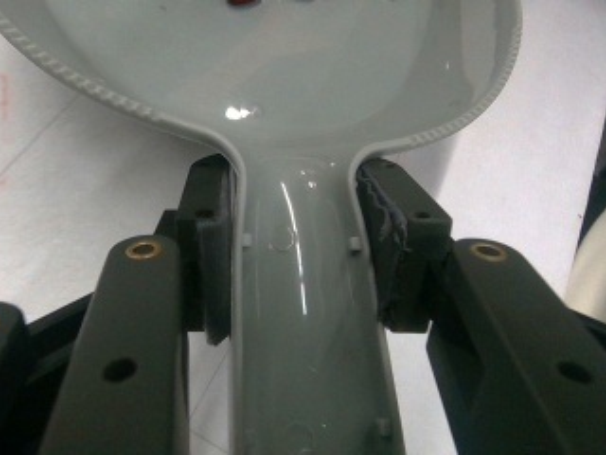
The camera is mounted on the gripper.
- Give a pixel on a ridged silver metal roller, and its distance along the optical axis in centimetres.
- I can't find the ridged silver metal roller in this picture.
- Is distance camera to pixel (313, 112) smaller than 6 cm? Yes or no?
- no
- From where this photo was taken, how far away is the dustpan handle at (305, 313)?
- The depth of the dustpan handle at (305, 313) is 8.5 cm.
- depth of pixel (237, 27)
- Looking through the camera, pixel (237, 27) is about 13.9 cm away.
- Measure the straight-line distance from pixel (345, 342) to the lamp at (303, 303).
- I can't spot any lamp.
